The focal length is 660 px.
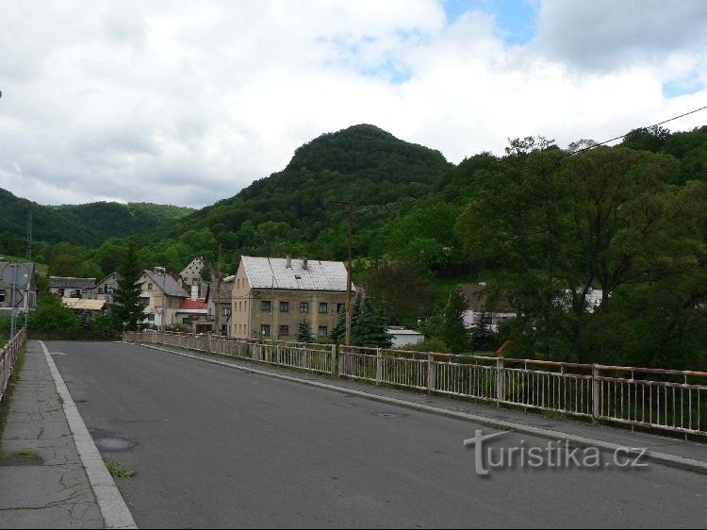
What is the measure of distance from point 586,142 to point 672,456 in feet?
71.4

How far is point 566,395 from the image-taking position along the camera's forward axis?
1213cm

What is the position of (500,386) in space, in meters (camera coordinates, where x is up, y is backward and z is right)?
(-2.48, -13.55, 3.00)

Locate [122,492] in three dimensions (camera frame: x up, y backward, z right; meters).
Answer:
(-2.21, -6.42, -2.25)

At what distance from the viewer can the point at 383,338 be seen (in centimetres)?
4541

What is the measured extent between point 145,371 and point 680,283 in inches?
834

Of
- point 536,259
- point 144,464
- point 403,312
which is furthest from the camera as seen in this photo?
point 403,312

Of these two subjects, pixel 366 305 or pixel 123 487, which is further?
pixel 366 305

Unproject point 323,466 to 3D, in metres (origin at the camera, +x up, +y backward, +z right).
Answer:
(-2.31, -7.58, -0.34)

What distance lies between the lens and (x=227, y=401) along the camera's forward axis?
1416 centimetres

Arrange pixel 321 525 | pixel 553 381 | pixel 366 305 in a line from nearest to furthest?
pixel 321 525 → pixel 553 381 → pixel 366 305

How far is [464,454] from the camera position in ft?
27.9

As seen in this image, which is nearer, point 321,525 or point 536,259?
point 321,525

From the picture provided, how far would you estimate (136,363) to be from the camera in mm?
26375

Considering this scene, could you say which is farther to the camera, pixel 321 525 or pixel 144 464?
pixel 144 464

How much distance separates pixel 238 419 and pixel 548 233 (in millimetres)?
20985

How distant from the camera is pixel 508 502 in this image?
6.09 m

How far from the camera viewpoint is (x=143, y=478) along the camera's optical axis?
7016 millimetres

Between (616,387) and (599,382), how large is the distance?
1.23ft

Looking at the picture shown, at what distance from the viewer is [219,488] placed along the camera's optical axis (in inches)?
257

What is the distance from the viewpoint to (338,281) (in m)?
75.8

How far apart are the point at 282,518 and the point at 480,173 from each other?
25.2 meters

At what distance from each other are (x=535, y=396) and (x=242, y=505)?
27.0ft
